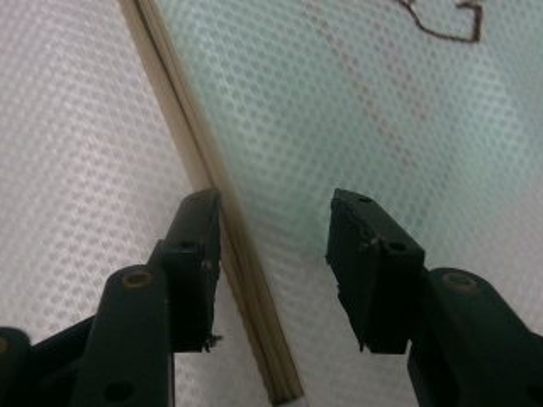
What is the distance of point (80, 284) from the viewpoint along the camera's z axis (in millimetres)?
125

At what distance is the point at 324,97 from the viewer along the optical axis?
0.149 metres

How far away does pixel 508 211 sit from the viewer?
15.2cm

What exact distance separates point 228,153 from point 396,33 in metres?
0.086

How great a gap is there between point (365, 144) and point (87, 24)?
4.71 inches

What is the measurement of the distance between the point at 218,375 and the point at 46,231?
0.262 feet

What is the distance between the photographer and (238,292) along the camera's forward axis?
13.3cm

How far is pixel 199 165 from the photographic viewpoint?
0.455 ft

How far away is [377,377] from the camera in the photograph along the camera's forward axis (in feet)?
0.425

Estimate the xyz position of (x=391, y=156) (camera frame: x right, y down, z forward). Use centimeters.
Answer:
(4.6, -1.8, 14.9)

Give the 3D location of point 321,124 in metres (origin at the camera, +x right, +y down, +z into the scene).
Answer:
(0.019, -0.031, 0.147)

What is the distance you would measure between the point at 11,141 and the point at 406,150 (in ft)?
0.496

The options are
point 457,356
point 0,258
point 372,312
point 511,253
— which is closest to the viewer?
point 457,356

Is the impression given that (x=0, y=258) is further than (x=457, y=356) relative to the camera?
Yes

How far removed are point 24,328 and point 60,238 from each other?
3.2 centimetres

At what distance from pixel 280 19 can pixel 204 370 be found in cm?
13.8

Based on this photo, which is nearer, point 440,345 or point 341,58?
point 440,345

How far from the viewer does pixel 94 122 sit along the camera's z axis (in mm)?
134

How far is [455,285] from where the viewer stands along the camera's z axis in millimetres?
70

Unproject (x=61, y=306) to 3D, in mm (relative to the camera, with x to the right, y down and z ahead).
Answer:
(-70, 34, 116)

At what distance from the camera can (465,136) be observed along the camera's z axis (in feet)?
0.508

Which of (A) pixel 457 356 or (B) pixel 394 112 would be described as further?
(B) pixel 394 112

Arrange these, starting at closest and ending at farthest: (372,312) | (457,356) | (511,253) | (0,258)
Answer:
1. (457,356)
2. (372,312)
3. (0,258)
4. (511,253)
